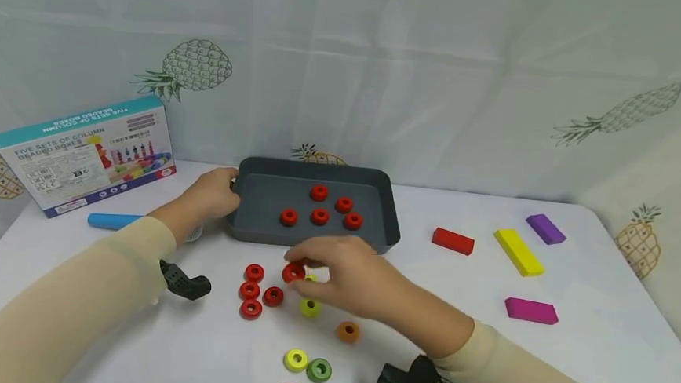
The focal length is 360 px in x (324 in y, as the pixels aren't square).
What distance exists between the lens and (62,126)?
0.423 meters

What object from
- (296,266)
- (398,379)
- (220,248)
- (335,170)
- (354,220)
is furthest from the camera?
(335,170)

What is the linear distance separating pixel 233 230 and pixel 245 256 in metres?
0.055

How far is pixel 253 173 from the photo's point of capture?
0.634m

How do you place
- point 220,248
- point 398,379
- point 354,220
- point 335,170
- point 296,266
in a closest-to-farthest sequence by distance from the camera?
point 398,379
point 296,266
point 220,248
point 354,220
point 335,170

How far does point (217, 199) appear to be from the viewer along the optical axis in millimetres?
456

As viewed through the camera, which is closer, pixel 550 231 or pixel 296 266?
pixel 296 266

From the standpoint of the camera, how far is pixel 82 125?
1.434ft

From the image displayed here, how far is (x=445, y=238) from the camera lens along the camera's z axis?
0.626m

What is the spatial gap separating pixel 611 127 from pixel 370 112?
356 millimetres

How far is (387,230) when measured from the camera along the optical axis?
2.023ft

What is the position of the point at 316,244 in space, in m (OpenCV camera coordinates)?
(-0.026, 0.064, 0.385)

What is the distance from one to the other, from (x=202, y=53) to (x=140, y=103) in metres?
0.128

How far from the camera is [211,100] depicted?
0.531 metres

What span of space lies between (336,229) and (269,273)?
150mm

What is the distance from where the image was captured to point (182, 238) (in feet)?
1.317

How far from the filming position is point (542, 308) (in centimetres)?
56.1

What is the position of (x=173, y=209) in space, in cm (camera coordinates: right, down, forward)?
(-19.9, 2.4, 40.1)

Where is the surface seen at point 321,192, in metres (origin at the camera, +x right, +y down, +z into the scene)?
(-0.035, 0.002, 0.632)

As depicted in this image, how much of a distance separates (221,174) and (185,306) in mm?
208

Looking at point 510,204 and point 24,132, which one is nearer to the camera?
point 24,132

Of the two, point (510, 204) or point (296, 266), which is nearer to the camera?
point (296, 266)

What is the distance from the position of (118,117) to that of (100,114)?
2.3cm
